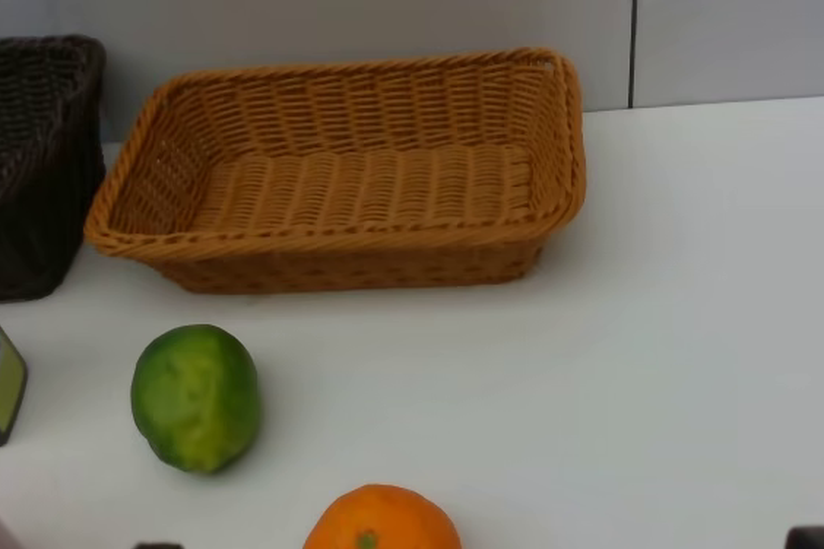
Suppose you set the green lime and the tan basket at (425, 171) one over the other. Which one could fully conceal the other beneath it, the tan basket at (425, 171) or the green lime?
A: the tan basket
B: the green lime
A
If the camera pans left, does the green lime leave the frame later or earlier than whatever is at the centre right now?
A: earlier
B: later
B
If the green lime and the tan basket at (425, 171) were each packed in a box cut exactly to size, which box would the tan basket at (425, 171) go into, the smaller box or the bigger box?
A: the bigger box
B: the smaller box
A
